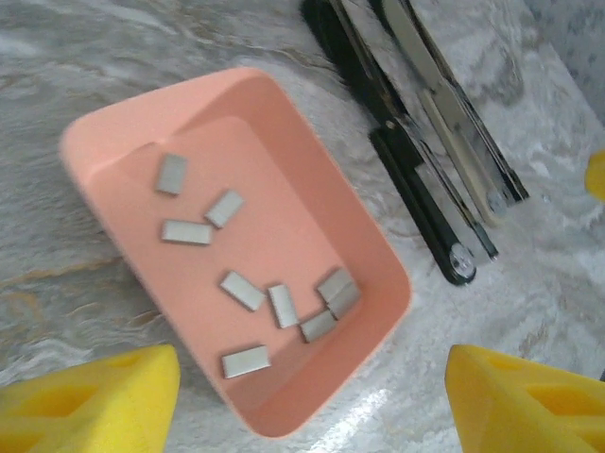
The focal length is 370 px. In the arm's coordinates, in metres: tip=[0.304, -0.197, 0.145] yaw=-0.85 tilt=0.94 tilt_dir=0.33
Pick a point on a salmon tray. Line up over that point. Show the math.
Salmon tray: at (285, 236)
Spot straight below the gripper: (201, 374)
Offset right in the picture ≈ 0.045 m
Offset up in the picture ≈ 0.087 m
Picture right, in the arm's axes = (cos(yaw), sin(yaw)) = (cos(-0.85), sin(-0.85)) = (0.660, -0.751)
Picture up, in the arm's axes = (-sin(yaw), cos(yaw)) = (0.751, 0.660)
Move = offset right · picture right + offset up · picture up = 0.045 · (0.660, -0.751) + 0.087 · (0.751, 0.660) = (0.095, 0.024) m
Target = tip + move = (0.304, -0.197) + (0.095, 0.024) = (0.399, -0.173) m
Length of the move = √(0.095² + 0.024²) = 0.098 m
Lined up before moving (within 0.02 m)? 0.098 ≥ 0.02, so no
